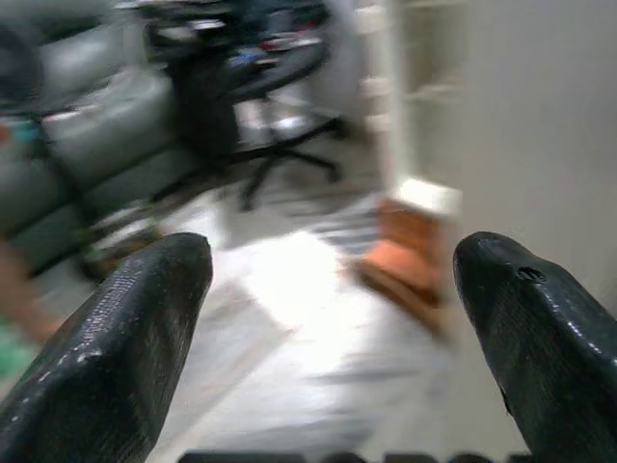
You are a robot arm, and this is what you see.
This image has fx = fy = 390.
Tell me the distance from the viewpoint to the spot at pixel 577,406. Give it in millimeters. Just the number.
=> 60
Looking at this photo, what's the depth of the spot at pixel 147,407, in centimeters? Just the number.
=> 6.7
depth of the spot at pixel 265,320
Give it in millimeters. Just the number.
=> 1066
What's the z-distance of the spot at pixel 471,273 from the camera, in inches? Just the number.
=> 3.6
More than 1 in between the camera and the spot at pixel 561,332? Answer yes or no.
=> Yes.
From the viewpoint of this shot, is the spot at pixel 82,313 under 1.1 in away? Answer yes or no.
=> No.
